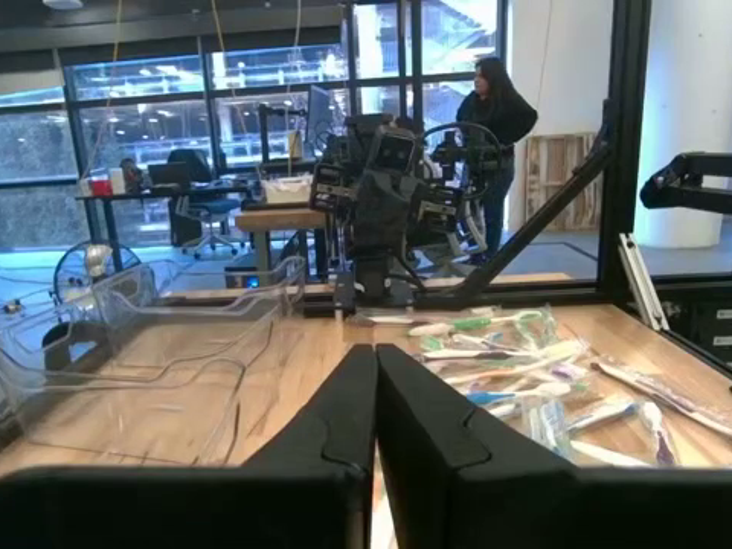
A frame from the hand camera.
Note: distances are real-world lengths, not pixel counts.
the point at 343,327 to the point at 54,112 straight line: 4.81 m
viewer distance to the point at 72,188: 4.46 m
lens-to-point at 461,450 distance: 0.06 m
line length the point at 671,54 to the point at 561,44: 0.91 m
